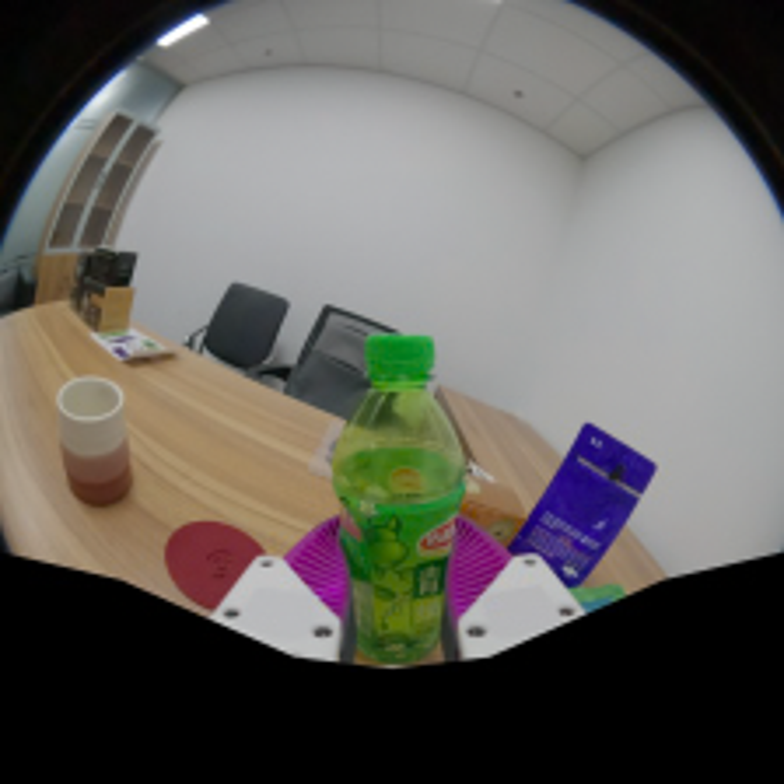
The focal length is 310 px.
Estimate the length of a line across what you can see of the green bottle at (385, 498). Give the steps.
Actual size ≈ 4.1 cm
Edges: (337, 498), (460, 498)
Size in the image = 460 − 337 = 123 px
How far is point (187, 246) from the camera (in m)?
1.422
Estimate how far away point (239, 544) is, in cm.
20.1
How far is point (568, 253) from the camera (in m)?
1.336
